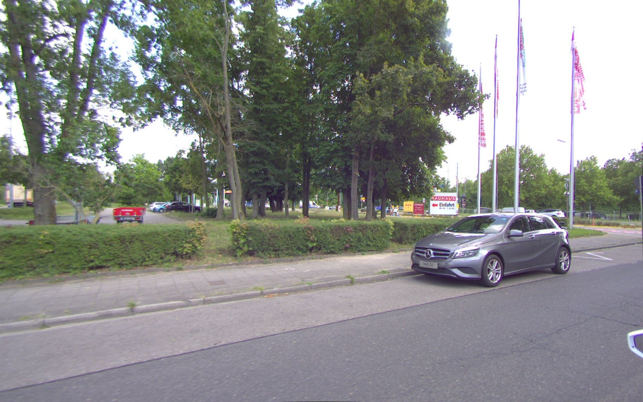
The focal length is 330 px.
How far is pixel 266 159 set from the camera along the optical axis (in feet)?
88.7

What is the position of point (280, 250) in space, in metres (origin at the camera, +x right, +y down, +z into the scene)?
(-1.14, 1.20, 8.73)

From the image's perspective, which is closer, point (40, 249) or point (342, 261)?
point (40, 249)

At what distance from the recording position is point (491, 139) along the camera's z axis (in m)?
21.1

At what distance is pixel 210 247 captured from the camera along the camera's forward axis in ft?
30.7

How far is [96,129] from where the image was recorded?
9847 mm

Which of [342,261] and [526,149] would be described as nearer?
[342,261]

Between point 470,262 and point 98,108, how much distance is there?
12.4 metres

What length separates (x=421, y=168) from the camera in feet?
83.9

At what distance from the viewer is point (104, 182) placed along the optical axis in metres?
10.1

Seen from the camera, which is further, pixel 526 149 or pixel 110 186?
pixel 526 149

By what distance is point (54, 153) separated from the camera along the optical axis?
9837mm

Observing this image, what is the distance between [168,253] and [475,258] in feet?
22.0

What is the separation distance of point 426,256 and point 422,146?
14522 millimetres

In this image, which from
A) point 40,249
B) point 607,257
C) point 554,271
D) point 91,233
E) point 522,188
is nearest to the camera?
point 40,249

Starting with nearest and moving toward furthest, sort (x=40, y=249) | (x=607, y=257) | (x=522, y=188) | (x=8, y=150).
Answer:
(x=40, y=249), (x=607, y=257), (x=8, y=150), (x=522, y=188)

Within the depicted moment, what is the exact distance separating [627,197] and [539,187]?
2138 centimetres

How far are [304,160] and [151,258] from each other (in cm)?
2910

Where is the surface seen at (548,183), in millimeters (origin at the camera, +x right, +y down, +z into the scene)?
(48766, -4080, 71642)

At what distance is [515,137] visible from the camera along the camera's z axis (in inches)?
671

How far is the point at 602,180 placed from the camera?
70.1 metres

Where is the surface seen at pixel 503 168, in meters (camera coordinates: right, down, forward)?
(40.46, -7.60, 74.10)

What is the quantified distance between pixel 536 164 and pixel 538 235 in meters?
77.8
